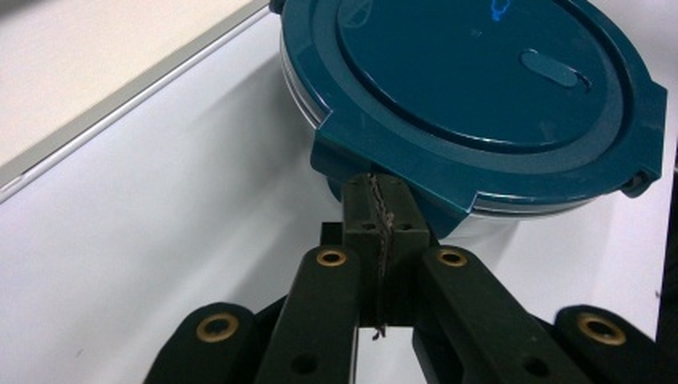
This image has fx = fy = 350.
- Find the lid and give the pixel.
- x=480, y=79
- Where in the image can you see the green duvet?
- This photo doesn't show any green duvet.
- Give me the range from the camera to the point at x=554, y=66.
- About 122 mm from the camera.
